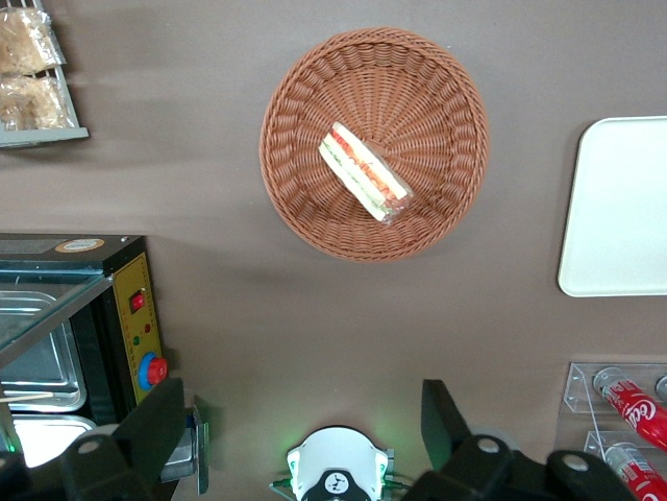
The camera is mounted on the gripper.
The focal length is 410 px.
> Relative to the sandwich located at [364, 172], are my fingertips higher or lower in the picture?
Lower
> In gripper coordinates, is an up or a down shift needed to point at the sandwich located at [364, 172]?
Up
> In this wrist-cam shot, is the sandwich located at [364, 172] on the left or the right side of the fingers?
Right
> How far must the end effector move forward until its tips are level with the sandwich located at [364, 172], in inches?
13.3 inches
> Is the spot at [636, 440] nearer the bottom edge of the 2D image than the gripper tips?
Yes
